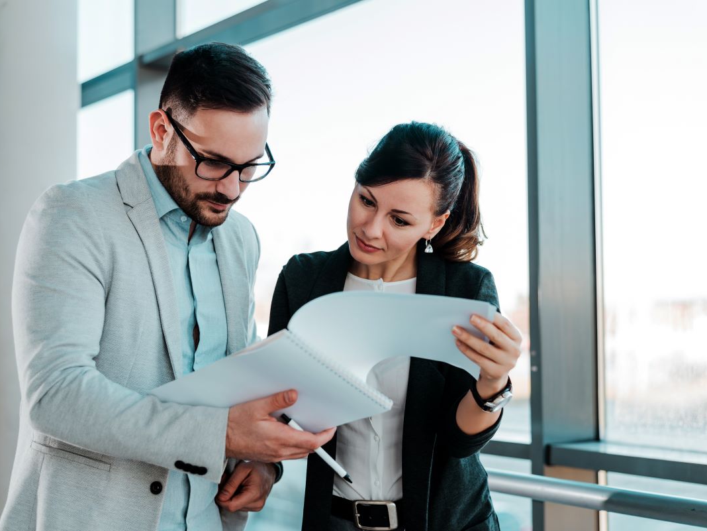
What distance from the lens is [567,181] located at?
2.25 meters

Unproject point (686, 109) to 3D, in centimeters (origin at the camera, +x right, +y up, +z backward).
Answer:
(99, 46, -209)

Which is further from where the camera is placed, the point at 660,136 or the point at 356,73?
the point at 356,73

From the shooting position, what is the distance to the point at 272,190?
11.1 ft

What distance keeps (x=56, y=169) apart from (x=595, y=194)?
262 centimetres

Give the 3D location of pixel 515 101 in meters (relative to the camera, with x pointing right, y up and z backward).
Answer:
(0.56, 0.57, -2.47)

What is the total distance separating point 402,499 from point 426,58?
1828 mm

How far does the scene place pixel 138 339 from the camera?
4.40 ft

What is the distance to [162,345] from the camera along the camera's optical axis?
1.37m

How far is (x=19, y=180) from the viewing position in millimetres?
3544

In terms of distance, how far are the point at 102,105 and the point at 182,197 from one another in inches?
127

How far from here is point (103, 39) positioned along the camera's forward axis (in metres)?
4.35

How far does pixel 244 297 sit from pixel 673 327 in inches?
50.8

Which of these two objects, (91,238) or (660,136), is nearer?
(91,238)

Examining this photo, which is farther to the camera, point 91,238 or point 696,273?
point 696,273

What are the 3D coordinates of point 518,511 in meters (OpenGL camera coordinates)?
(0.56, -0.83, -2.38)

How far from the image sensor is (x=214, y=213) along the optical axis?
148cm

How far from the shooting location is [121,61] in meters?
4.28

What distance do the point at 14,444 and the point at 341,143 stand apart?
6.99ft

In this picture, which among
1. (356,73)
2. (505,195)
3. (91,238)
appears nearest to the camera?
(91,238)

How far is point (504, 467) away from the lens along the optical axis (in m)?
2.45

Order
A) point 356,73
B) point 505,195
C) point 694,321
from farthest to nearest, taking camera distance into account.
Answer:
point 356,73 → point 505,195 → point 694,321

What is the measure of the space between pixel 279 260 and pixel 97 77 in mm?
1752
